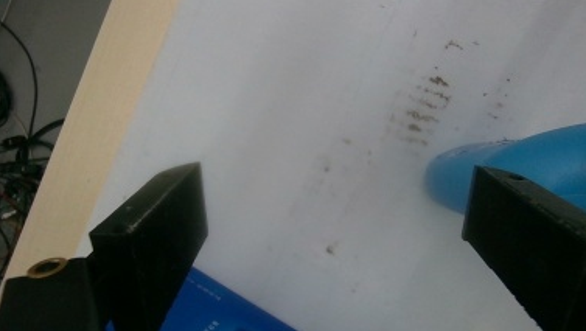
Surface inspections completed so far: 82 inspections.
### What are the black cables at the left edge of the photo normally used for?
Carrying electrical power or signals

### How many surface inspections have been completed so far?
A total of 82 inspections have been completed so far.

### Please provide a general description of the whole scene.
The photo looks onto a white surface with a pale wood-coloured edge and several dark smudges. A smooth, rounded blue object appears at the right, and part of a flat blue item appears at the bottom. Two black gripper fingers are visible in the foreground, and dark cables lie beyond the surface at the left.

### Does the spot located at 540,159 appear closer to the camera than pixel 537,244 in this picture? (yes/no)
No

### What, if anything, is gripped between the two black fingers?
Nothing

